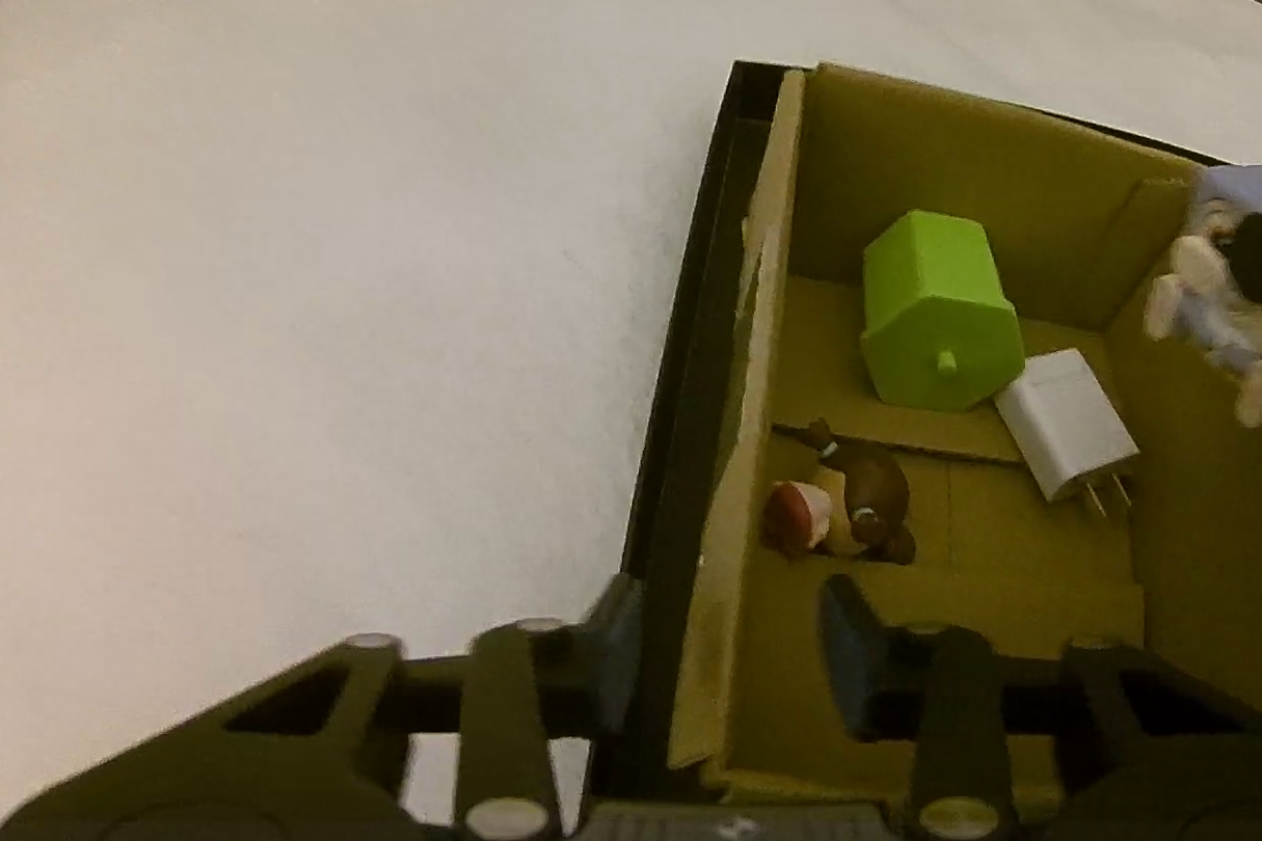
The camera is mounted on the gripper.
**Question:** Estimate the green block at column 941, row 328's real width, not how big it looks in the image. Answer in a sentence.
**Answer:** My estimate is 0.04 m.

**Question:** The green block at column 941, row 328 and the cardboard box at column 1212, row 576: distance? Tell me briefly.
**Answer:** About 0.11 m, straight-line.

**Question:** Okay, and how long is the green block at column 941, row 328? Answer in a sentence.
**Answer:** It's about 0.06 m long.

